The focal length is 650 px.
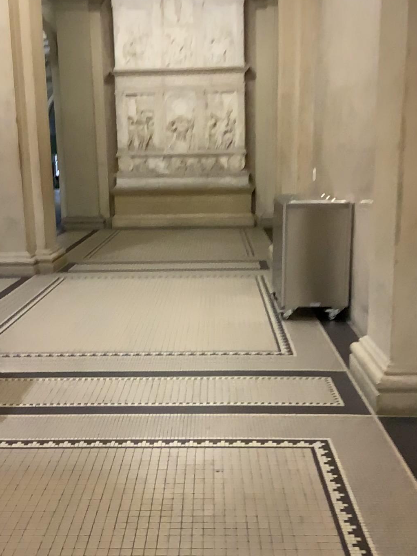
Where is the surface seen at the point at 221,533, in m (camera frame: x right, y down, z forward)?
(0.05, 0.98, 2.50)

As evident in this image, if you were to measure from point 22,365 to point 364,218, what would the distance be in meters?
2.60

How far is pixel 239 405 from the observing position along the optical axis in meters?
3.76

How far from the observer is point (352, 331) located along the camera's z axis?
4836 mm

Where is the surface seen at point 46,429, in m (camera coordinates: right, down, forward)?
(-0.87, 0.81, 3.45)

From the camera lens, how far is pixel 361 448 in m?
3.19

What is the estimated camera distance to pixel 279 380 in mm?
4127

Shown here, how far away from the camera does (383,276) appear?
3743 millimetres

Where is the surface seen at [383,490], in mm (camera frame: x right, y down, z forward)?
(744, 906, 2780)

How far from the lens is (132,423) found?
3.53 m

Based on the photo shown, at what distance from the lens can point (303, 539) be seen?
96.6 inches

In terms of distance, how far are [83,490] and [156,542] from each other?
1.71 feet

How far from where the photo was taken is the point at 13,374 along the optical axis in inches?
170

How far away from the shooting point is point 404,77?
11.2 ft
